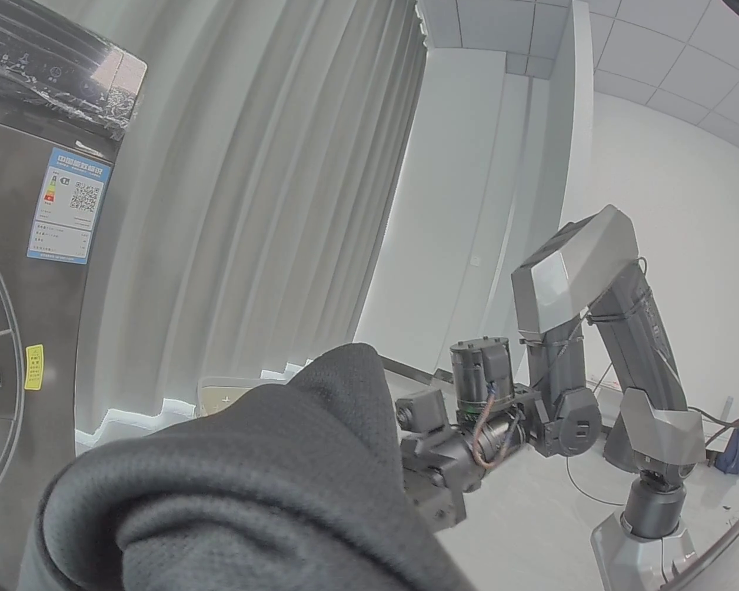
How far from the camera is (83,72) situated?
168mm

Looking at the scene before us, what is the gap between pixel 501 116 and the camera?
7.775ft

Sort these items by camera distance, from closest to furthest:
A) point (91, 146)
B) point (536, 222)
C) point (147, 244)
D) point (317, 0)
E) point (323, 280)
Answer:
1. point (91, 146)
2. point (147, 244)
3. point (317, 0)
4. point (323, 280)
5. point (536, 222)

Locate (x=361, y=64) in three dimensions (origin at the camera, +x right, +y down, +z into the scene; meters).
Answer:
(-0.011, -1.260, 1.413)

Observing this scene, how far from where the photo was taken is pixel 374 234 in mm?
2349

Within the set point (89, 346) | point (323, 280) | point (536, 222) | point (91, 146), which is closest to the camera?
point (91, 146)

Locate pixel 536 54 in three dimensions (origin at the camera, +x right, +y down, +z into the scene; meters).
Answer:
(1.545, -2.072, 2.083)

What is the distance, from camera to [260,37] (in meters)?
0.759

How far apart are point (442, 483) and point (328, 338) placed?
191.1 cm

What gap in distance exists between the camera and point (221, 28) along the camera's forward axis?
679 mm

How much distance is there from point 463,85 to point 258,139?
7.613ft

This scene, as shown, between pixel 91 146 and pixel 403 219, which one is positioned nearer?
pixel 91 146

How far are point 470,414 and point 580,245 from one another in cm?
19.1

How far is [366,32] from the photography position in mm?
1323

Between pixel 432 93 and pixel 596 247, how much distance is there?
2.814 meters

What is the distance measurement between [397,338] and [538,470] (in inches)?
56.97

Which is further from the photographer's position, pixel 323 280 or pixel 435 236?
pixel 435 236

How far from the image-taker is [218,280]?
3.213ft

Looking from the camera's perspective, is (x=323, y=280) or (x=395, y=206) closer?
(x=323, y=280)

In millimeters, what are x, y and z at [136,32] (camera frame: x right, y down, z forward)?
(-541, -638, 445)

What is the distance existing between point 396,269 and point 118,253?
6.930 ft

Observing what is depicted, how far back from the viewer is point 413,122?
8.108ft

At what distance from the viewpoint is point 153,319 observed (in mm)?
795
